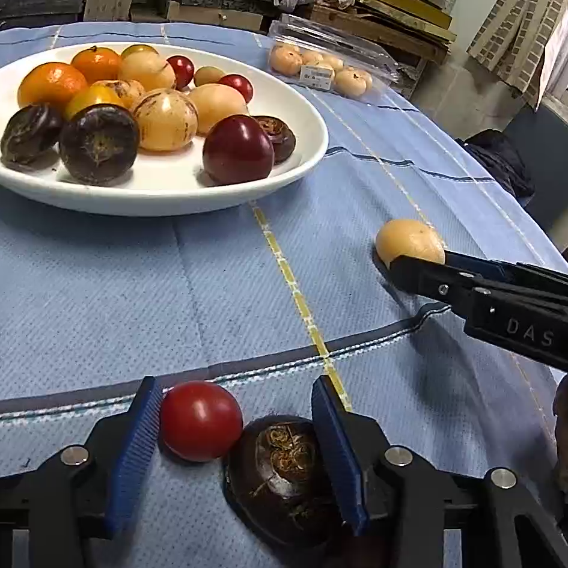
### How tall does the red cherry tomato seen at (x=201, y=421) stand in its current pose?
It stands 23 mm high.

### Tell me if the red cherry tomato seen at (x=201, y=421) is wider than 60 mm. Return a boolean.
False

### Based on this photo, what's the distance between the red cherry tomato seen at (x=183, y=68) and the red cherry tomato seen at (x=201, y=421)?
286 mm or so.

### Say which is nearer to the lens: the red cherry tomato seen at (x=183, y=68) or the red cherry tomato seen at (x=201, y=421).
The red cherry tomato seen at (x=201, y=421) is nearer the lens.

